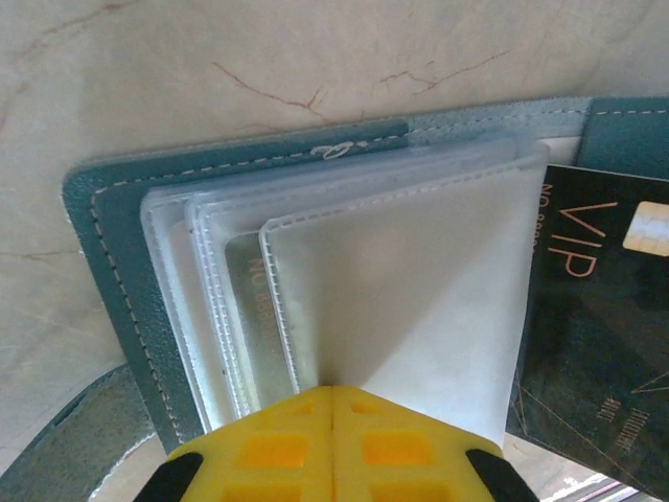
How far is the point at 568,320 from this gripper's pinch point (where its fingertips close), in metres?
0.060

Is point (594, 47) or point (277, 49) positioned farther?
point (594, 47)

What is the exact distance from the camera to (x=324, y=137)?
0.072 meters

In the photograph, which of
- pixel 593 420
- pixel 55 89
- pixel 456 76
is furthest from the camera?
pixel 593 420

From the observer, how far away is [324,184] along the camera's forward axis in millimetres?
71

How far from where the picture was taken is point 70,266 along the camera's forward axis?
0.069 m

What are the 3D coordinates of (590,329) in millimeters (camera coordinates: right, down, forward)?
(61, 18, 94)

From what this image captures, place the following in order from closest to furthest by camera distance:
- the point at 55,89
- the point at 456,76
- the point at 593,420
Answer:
the point at 55,89
the point at 456,76
the point at 593,420

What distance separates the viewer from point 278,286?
0.250ft

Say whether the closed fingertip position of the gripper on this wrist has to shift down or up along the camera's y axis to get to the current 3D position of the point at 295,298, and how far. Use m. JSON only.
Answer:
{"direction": "up", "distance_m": 0.026}

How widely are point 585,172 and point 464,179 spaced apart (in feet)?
0.092

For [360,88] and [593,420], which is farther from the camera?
[593,420]

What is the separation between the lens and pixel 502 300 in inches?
3.78

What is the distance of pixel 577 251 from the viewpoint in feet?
0.296

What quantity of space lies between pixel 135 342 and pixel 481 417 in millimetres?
92

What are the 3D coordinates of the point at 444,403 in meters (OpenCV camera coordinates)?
(0.030, 0.039, 0.105)

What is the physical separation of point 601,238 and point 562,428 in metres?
0.055

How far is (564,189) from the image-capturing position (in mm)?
86

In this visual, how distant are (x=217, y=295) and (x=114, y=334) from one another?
0.073 feet

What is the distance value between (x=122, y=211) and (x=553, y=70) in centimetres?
8.7

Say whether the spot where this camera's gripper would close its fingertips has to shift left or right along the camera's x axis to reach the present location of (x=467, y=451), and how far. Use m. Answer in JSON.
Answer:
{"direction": "right", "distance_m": 0.021}

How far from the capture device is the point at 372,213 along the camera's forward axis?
0.075 m

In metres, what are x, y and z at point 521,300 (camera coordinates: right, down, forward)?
(0.046, 0.012, 0.098)

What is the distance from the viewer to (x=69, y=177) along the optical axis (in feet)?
0.204

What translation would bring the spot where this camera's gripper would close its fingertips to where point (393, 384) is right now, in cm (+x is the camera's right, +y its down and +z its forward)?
(1.4, -0.5, 0.2)

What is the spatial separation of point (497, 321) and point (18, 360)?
10.0 cm

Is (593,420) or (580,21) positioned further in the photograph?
(593,420)
